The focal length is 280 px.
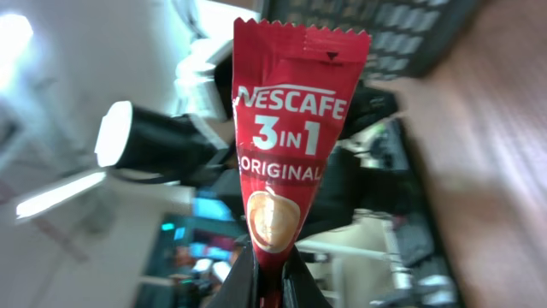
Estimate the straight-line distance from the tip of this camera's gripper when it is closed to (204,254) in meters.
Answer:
2.184

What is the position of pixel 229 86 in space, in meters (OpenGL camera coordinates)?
(-0.027, 0.042, -0.178)

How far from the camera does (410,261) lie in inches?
13.76

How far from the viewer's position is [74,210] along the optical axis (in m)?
3.000

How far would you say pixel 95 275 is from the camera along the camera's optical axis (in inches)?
118.69

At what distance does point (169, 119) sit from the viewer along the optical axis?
0.813ft

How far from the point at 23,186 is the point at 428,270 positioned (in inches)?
117.31

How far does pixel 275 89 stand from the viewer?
70mm

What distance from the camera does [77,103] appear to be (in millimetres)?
2810

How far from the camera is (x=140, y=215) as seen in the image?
3.623 m

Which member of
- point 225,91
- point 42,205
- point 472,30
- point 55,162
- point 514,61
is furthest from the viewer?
point 55,162

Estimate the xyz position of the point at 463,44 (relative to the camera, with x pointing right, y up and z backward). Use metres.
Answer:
(0.257, 0.144, -0.366)

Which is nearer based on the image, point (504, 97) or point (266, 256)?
point (266, 256)

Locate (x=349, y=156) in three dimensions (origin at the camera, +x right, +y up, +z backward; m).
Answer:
(0.104, -0.005, -0.368)

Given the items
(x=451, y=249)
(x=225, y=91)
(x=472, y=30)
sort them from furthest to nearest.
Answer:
(x=472, y=30)
(x=451, y=249)
(x=225, y=91)

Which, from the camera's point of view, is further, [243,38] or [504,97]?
[504,97]

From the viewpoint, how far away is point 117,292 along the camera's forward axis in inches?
117.87

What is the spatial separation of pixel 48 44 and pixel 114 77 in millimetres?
544

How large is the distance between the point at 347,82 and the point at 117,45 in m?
2.913

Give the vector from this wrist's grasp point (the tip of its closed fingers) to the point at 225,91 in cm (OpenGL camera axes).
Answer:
(-2.9, 7.4, -8.1)

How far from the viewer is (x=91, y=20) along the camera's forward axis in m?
2.266

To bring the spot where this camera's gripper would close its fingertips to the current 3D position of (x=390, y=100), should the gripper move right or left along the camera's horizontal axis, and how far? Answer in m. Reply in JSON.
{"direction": "right", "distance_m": 0.087}

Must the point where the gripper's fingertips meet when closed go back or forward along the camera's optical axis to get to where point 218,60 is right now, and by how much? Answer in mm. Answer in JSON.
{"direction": "forward", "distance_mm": 72}

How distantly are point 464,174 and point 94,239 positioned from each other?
3.888 meters

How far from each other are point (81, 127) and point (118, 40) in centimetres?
109.3

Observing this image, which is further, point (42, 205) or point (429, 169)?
point (42, 205)

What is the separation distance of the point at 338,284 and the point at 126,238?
265.6 cm
